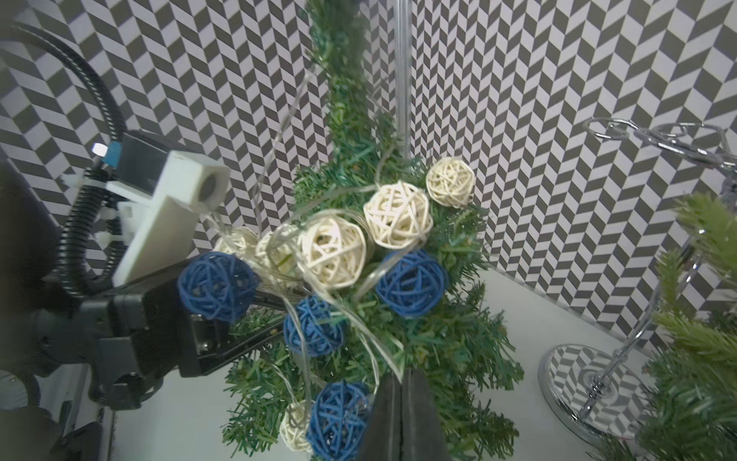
Q1. distance camera the spot at [81, 273]
(Unit: centimetres)
A1. 14.2 centimeters

Q2. distance camera the spot at [74, 163]
(Unit: centimetres)
A2. 43.4 centimeters

Q3. distance camera the spot at [554, 126]
(Unit: centimetres)
A3. 45.0 centimeters

Q4. distance camera the spot at [162, 25]
(Unit: centimetres)
A4. 42.3 centimeters

Q5. distance camera the spot at [267, 135]
(Unit: centimetres)
A5. 58.6 centimeters

Q6. distance camera the spot at [170, 447]
(Unit: centimetres)
A6. 33.4 centimeters

